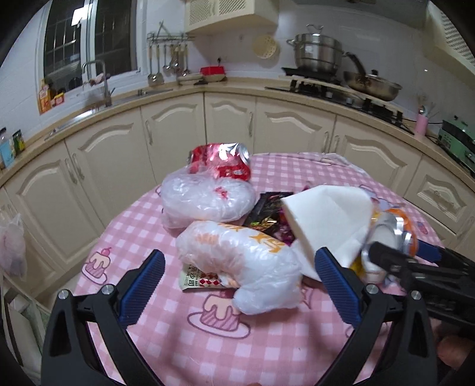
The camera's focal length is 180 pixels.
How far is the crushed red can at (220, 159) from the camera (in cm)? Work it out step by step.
Real size ≈ 9.1 cm
Opposite edges: (189, 156), (250, 162)
Size in pixels = √((250 − 189)² + (162 − 156)²) = 61 px
Depth = focal length × real size / size in pixels = 180 × 9.1 / 61 = 26.9 cm
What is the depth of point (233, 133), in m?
1.033
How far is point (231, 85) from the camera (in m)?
0.987
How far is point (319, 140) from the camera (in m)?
0.725
